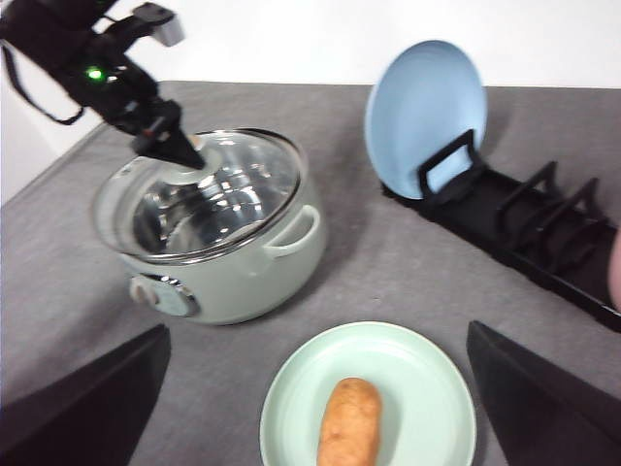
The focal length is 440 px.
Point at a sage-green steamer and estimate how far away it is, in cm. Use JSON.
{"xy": [263, 282], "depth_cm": 48.1}
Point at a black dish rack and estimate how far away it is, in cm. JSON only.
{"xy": [543, 234], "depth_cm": 47.1}
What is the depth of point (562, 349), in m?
0.44
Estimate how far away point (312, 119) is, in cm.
83.2
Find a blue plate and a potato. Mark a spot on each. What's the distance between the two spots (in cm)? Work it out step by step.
Blue plate: at (427, 102), depth ≈ 59.0 cm
Potato: at (349, 422), depth ≈ 38.2 cm
Offset across the image ≈ 35.9 cm
Depth offset = 59.0 - 38.2 = 20.8 cm
Distance = √(offset across the image² + depth offset²) = √(35.9² + 20.8²) = 41.5 cm
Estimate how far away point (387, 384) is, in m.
0.45
